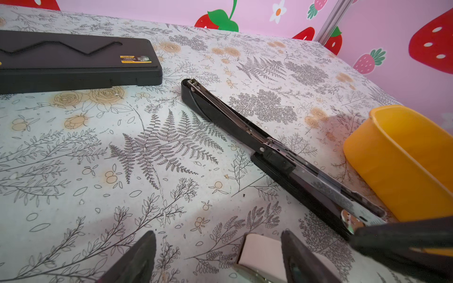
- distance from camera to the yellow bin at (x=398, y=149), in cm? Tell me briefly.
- Close to 18.7 centimetres.
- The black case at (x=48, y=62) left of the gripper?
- yes
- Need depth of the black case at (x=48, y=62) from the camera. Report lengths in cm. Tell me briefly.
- 18.6 centimetres.
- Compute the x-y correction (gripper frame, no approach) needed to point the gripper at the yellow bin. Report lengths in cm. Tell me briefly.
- Approximately 21.4 centimetres to the right and 0.2 centimetres up.
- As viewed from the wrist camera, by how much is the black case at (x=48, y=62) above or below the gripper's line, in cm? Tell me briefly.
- Roughly 8.9 centimetres up.
